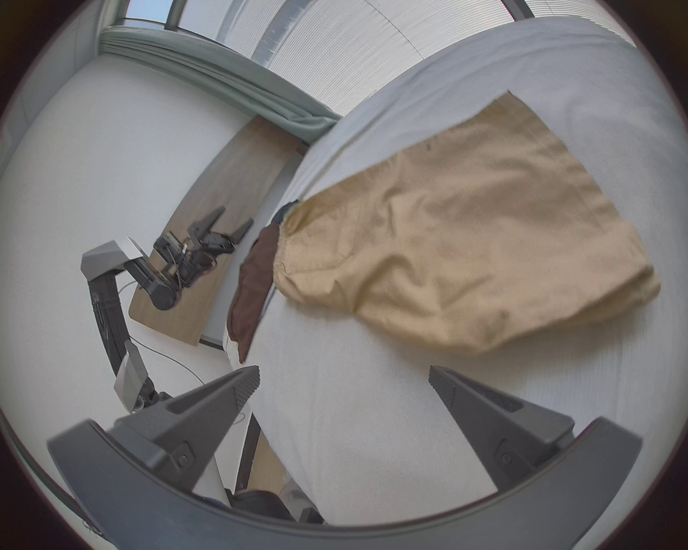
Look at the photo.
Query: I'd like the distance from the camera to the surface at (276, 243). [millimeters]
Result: 530 mm.
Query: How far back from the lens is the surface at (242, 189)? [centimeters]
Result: 93.8 cm.
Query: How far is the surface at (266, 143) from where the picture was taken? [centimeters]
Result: 102.9 cm.
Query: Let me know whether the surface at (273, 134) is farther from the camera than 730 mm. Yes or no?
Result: Yes.
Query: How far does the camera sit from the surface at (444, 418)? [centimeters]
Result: 10.3 cm.
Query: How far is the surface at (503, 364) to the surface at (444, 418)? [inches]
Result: 2.2 in.
